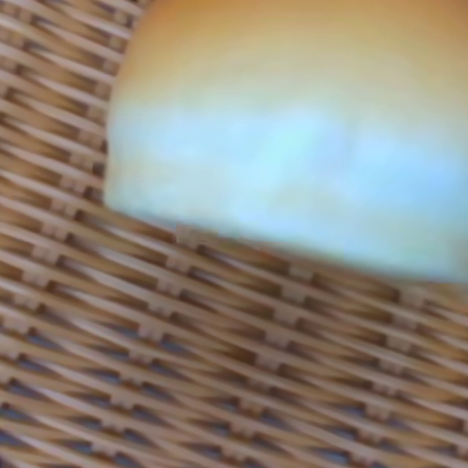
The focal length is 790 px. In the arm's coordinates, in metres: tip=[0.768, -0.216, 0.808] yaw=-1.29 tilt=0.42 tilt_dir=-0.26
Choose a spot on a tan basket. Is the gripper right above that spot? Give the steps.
Tan basket: pixel (183, 384)
Spot straight below the gripper: (230, 364)
Error right in the picture ≈ -0.011 m
Error up in the picture ≈ -0.004 m
Picture right, in the arm's axes = (cos(yaw), sin(yaw)) = (cos(-1.29), sin(-1.29)) = (0.277, -0.961)
Picture up, in the arm's axes = (-sin(yaw), cos(yaw)) = (0.961, 0.277)
Move = error right * picture right + error up * picture up = -0.011 * (0.277, -0.961) + (-0.004) * (0.961, 0.277) = (-0.007, 0.009) m
New position = tip + move = (0.768, -0.216) + (-0.007, 0.009) = (0.761, -0.207) m
Distance to move = sqrt((-0.007)^2 + 0.009^2) = 0.011 m
Lined up (within 0.02 m)? 0.011 < 0.02, so yes
